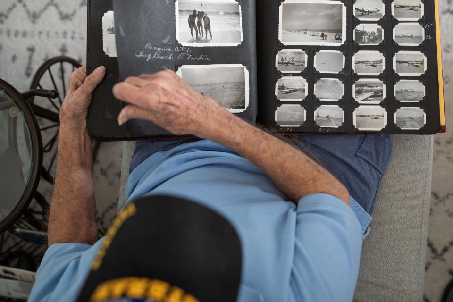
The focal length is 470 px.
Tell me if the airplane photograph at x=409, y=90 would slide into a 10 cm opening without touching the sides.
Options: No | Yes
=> Yes
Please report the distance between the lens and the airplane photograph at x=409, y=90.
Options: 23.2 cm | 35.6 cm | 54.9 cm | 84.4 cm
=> 84.4 cm
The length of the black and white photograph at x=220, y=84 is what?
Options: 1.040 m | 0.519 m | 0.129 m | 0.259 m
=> 0.129 m
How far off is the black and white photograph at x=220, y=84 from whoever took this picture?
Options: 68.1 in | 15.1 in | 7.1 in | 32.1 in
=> 32.1 in
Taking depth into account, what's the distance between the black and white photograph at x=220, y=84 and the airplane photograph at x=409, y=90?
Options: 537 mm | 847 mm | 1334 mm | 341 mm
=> 341 mm
